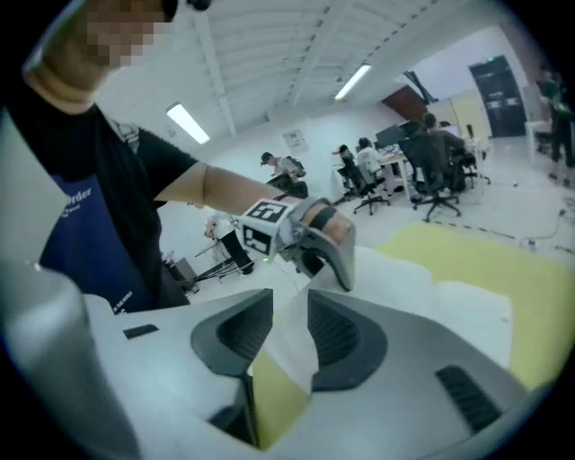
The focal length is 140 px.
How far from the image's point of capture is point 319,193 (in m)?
3.384

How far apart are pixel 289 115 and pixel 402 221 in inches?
133.99

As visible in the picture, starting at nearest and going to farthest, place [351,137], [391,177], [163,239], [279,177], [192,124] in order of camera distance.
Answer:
[279,177], [192,124], [391,177], [163,239], [351,137]

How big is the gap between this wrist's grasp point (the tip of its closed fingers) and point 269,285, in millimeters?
1842

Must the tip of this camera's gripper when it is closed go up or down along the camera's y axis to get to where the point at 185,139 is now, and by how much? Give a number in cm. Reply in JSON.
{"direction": "up", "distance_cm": 190.7}

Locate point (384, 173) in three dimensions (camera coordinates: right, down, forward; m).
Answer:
(1.853, -1.004, 2.183)

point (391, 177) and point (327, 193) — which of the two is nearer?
point (391, 177)

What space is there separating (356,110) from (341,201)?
119.27 inches

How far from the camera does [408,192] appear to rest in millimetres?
1810

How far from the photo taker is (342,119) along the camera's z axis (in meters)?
3.148

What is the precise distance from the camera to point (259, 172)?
3102 millimetres

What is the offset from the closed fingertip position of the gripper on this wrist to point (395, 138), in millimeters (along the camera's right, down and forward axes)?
(2164, -1808, 1904)

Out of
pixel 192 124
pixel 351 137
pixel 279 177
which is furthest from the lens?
pixel 351 137

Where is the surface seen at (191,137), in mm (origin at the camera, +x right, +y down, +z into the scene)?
(-2098, -1921, 2267)

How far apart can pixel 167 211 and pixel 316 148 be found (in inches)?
160.61

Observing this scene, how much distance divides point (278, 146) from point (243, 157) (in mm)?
893

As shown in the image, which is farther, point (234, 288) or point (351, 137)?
point (351, 137)

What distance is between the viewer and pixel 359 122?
10.659ft

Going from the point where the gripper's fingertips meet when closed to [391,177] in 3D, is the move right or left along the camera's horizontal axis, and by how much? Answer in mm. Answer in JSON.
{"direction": "right", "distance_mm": 2104}

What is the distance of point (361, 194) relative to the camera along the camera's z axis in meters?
2.142

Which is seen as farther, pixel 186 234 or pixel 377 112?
pixel 377 112

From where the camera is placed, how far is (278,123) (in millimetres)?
2869

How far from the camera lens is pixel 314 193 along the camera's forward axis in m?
3.357

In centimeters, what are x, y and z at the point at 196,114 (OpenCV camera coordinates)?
(-164.8, -200.2, 173.1)

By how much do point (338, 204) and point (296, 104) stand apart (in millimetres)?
2910

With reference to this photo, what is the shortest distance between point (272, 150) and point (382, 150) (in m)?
2.511

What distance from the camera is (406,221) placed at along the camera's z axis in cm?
147.0
